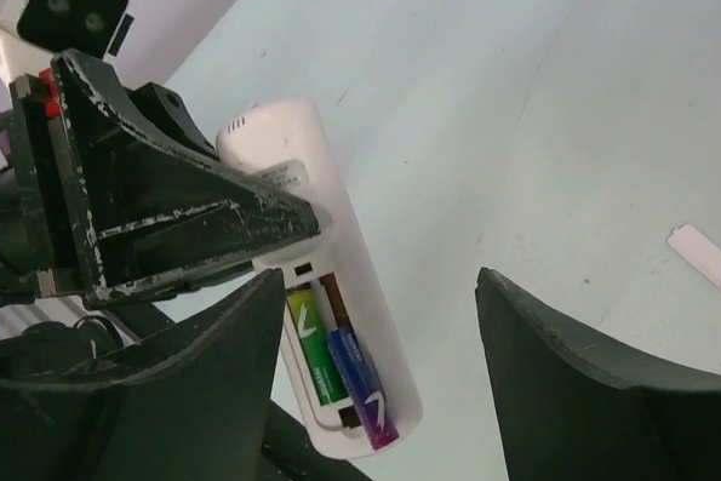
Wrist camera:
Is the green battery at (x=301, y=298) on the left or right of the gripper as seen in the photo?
left
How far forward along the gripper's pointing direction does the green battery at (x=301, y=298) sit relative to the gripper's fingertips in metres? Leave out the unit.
0.012
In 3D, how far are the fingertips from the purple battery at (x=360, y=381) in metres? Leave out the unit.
0.048
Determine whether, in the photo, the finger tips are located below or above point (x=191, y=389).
above
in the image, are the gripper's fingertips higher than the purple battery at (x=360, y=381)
yes
